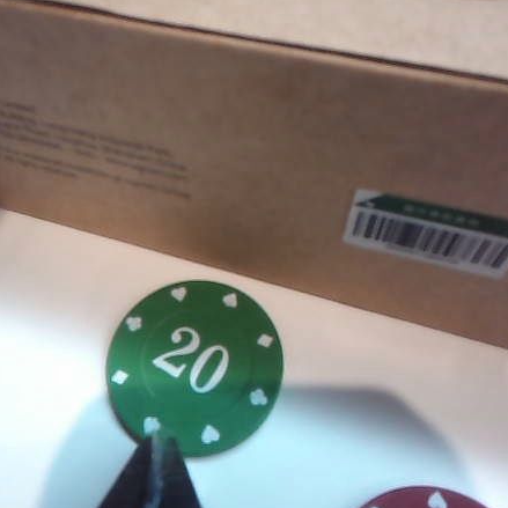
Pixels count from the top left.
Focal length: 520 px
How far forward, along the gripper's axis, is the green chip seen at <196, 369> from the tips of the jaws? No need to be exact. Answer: 2 centimetres
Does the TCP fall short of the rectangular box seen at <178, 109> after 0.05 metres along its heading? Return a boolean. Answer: false
